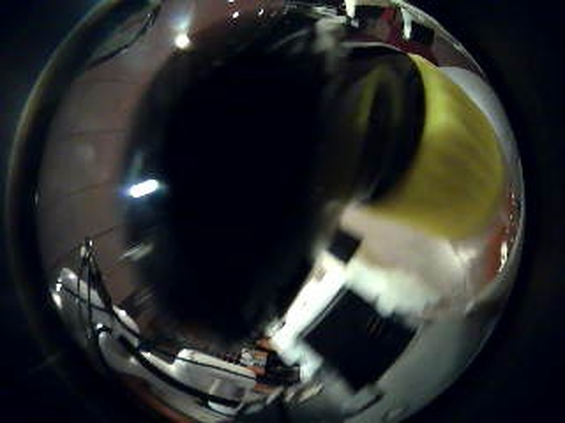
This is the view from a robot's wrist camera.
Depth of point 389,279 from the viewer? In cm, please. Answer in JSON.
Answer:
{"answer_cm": 17.9}
